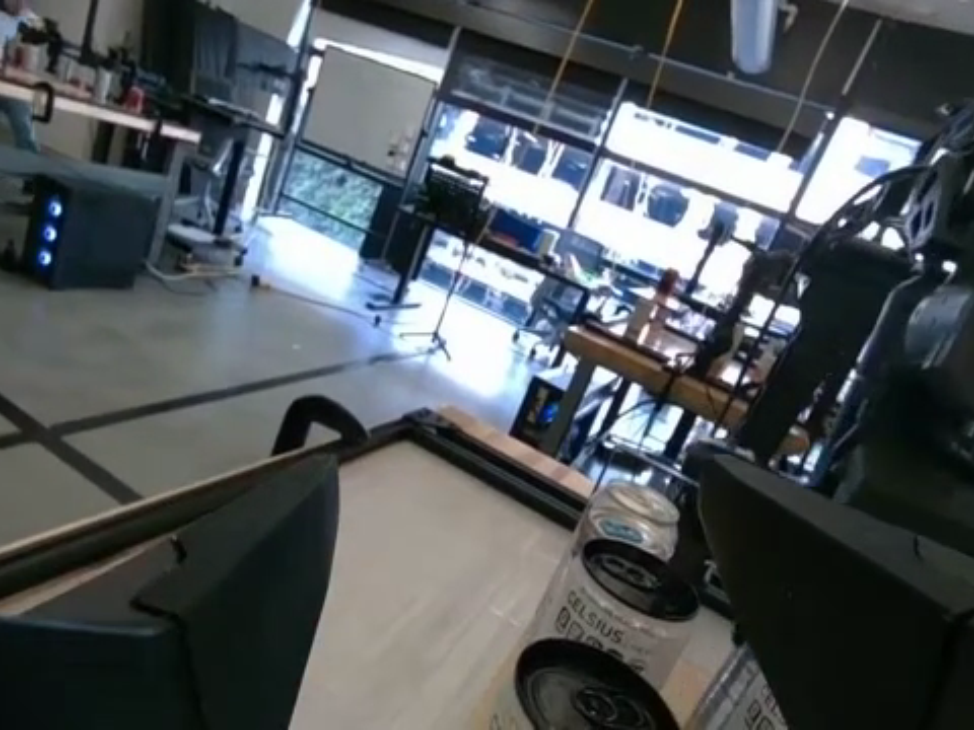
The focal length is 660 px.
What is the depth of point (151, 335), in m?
2.746
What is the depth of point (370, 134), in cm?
420.1
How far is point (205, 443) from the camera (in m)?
2.084
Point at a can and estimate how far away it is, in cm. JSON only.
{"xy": [619, 607], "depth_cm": 26.9}
